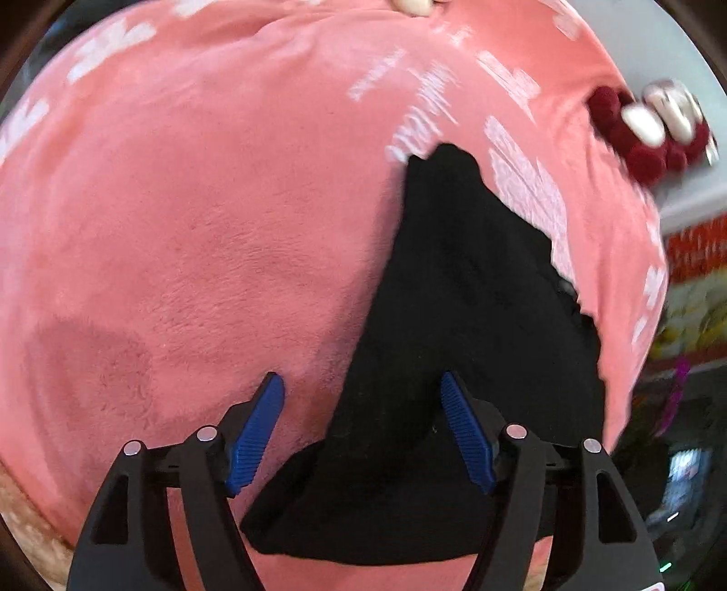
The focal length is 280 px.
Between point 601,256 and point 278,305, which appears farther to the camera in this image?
point 601,256

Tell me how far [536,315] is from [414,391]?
0.422ft

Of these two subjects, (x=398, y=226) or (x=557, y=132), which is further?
(x=557, y=132)

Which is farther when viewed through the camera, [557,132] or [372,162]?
[557,132]

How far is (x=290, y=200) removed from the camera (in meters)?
0.13

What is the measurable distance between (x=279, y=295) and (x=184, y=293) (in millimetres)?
43

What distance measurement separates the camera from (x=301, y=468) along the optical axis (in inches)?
4.07

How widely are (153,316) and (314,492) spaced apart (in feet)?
0.33

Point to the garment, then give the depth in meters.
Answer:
(463, 328), 0.148 meters

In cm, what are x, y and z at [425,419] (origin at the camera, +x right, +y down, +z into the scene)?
(3.0, 5.5, 12.5)

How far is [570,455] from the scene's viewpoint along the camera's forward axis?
6.2 centimetres

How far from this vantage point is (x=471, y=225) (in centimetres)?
16.4

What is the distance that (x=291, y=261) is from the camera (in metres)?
0.12

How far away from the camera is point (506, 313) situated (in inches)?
6.63

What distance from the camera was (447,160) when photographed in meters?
0.18

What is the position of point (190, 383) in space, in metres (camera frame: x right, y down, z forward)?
(-0.071, 0.032, 0.096)

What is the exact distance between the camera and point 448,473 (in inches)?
4.76

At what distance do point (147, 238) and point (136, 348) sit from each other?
5.0cm

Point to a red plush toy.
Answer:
[649,132]
